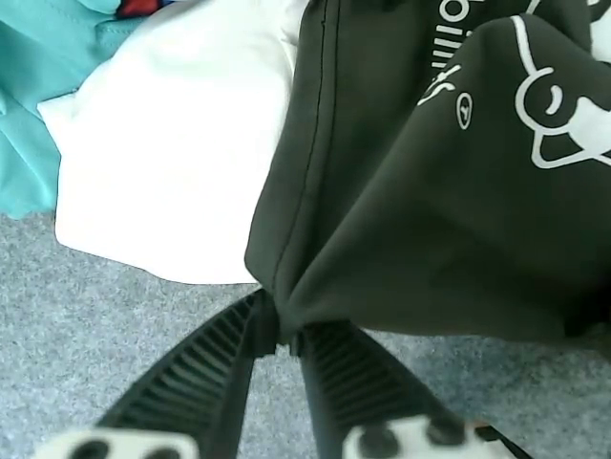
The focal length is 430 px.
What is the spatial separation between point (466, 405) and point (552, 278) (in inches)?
4.19

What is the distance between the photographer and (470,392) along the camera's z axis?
0.761 ft

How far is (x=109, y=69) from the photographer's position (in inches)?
6.33

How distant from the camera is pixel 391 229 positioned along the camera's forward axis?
0.14 meters

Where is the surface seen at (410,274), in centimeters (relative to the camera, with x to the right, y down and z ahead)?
(3.7, 1.6, 14.5)

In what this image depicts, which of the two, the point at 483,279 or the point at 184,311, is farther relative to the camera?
the point at 184,311

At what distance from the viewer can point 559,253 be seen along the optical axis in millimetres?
156

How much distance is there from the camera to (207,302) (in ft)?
0.77

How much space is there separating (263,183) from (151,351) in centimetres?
14.0

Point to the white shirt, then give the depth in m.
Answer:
[173, 163], 0.166 m

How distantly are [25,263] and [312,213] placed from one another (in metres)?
0.18

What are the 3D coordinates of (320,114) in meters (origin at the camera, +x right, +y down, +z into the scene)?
(0.008, -0.037, 0.146)

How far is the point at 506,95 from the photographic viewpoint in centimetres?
14.6

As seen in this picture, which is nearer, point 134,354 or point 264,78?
point 264,78

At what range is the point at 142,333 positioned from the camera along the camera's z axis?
0.798ft

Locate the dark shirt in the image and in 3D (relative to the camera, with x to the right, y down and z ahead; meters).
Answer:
(430, 190), at (0.043, -0.011, 0.141)

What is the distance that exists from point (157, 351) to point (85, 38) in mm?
163

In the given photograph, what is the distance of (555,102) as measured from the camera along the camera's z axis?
0.475ft
